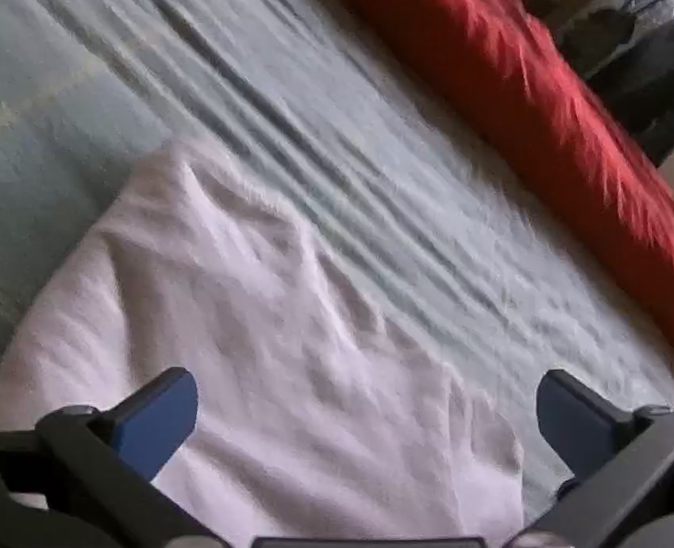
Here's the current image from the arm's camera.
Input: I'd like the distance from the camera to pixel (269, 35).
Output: 42.6 centimetres.
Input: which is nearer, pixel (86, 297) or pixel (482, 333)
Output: Pixel (86, 297).
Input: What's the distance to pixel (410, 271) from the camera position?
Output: 39.3 centimetres.
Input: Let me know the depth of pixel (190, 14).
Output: 35.7 centimetres.
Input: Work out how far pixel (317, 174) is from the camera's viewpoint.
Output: 37.2 centimetres.
